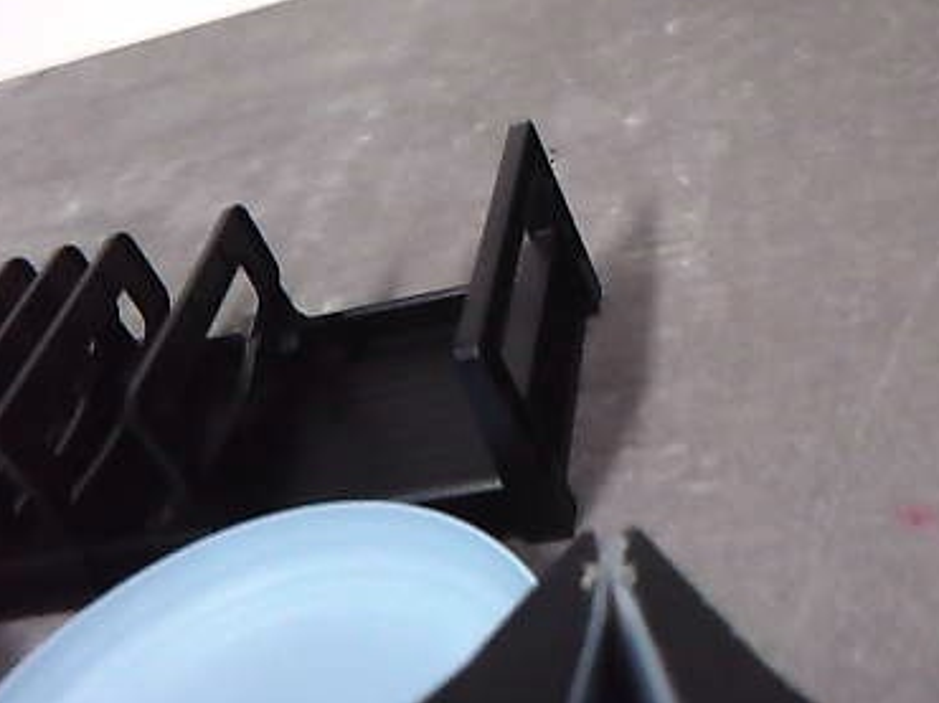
what's the in-plane offset to the blue plate at [239, 661] from the tool tip's line -> left 111mm / down 141mm
How far in front of the tool tip does the blue plate at [239, 661] sit along the gripper's axis, ignoring sideways offset? -> 170mm
